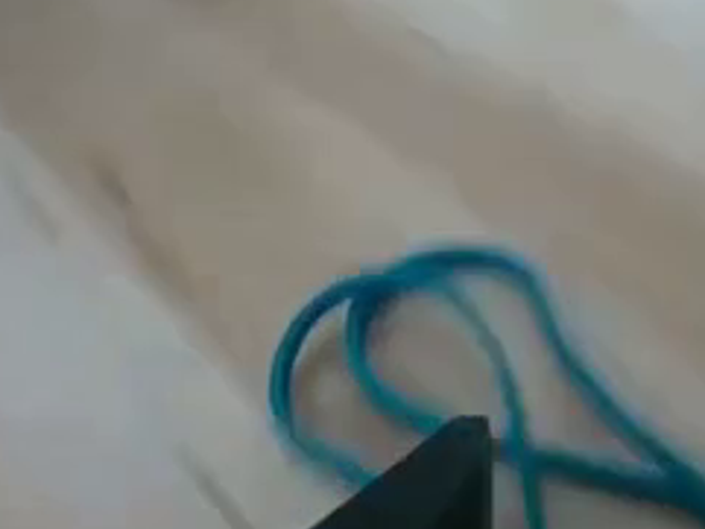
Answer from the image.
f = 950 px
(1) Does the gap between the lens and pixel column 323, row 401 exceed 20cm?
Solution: Nope.
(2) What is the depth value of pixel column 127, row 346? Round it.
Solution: 15cm.
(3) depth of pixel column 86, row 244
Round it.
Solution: 17cm.
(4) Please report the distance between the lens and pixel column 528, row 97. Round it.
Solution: 17cm.
